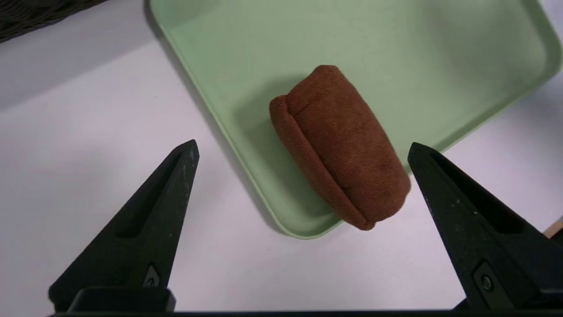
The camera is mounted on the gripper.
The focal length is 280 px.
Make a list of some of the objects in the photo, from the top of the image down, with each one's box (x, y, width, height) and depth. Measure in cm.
green tray: [150, 0, 411, 239], 30.0 cm
brown folded cloth: [270, 66, 140, 164], 20.8 cm

